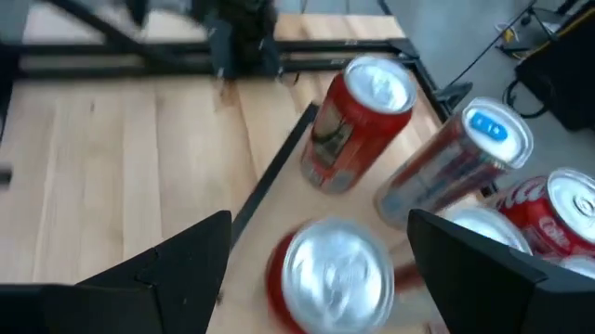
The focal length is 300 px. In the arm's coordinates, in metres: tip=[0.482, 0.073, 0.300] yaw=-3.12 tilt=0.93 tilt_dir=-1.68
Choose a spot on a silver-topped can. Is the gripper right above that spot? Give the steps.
Silver-topped can: pixel (337, 273)
Where the gripper would land: (302, 253)
Gap right in the image ≈ 0.016 m
Gap up in the image ≈ -0.008 m
Image right, in the arm's axes = (cos(yaw), sin(yaw)) = (cos(-3.12), sin(-3.12)) = (-1.000, -0.022)
Image up, in the arm's axes = (-sin(yaw), cos(yaw)) = (0.022, -1.000)
Move = gap right × image right + gap up × image up = 0.016 × (-1.000, -0.022) + (-0.008) × (0.022, -1.000) = (-0.016, 0.008) m
Goal = tip + move = (0.482, 0.073) + (-0.016, 0.008) = (0.466, 0.081) m
Length of the move = √((-0.016)² + 0.008²) = 0.018 m
Lined up (within 0.02 m)? 0.018 < 0.02, so yes
